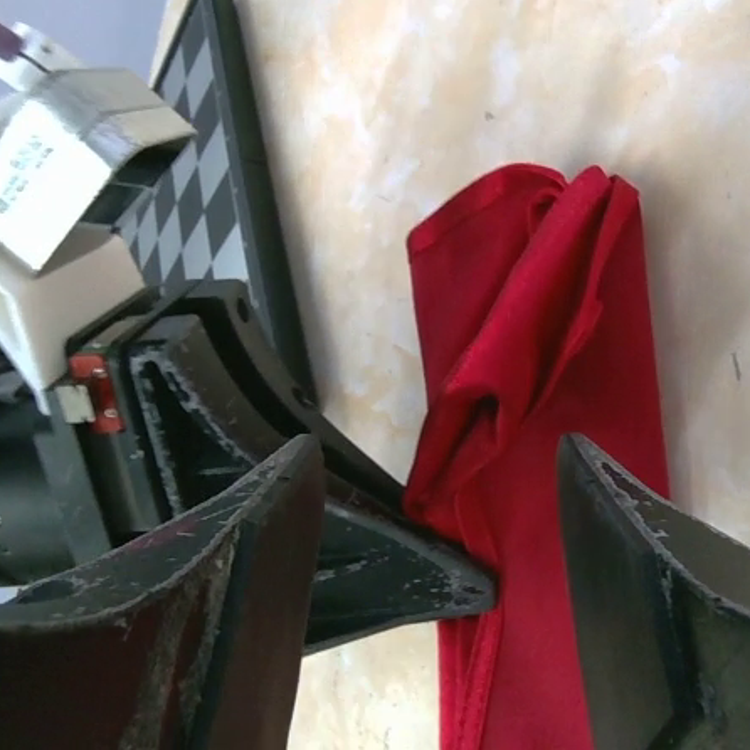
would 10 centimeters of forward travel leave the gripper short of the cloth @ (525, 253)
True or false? false
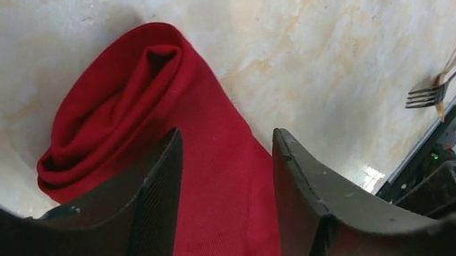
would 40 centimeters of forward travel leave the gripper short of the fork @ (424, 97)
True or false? false
